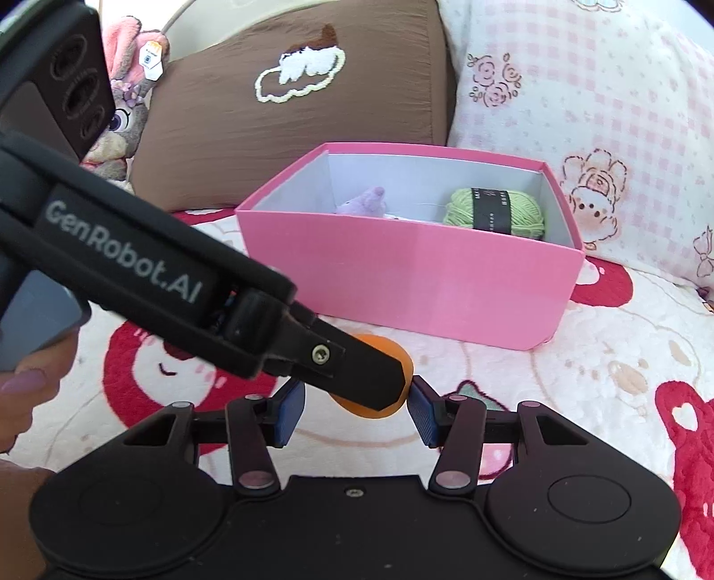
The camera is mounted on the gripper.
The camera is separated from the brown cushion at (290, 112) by 400 mm.
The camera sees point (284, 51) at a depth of 382 mm.
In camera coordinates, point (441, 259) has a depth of 232 mm.
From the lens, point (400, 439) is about 219 mm away.
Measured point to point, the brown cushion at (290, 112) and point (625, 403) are 514 mm apart.
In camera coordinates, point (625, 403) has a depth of 202 mm.
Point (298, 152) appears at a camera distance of 426 mm.
